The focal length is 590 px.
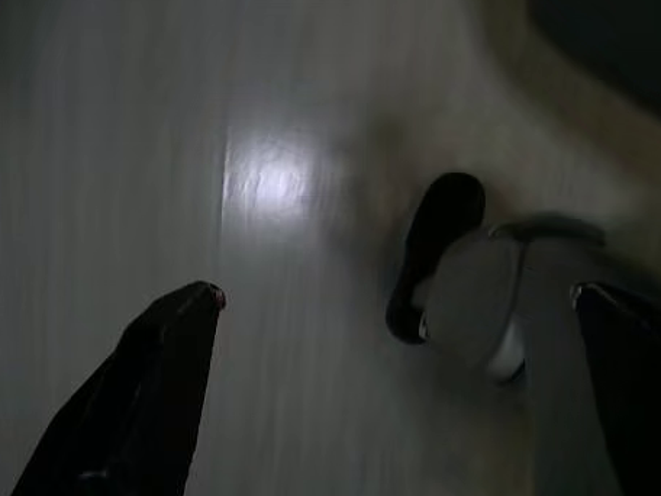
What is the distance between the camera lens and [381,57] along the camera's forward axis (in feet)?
1.941

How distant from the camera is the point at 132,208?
2.026 feet

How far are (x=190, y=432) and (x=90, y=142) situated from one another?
57.2 centimetres

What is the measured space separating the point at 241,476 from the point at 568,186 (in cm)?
46.8

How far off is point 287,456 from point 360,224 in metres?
0.264

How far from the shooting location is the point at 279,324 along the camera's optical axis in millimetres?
633

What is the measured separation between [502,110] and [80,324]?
491 millimetres

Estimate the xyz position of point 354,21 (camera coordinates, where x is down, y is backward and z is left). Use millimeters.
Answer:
(-226, -586, -24)

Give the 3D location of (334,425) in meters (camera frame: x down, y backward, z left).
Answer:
(0.192, -0.643, -0.004)

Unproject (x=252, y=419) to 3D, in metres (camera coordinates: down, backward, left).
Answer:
(0.185, -0.643, 0.083)

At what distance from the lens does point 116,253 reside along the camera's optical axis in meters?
0.623

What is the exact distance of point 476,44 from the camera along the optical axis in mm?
590

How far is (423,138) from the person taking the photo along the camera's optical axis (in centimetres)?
60.4

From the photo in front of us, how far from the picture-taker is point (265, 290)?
629 millimetres

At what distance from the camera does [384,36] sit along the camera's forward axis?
589 mm

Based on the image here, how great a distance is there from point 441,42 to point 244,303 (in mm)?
336

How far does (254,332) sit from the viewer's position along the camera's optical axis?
63.4 cm

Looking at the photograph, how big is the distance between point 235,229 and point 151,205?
8.9cm
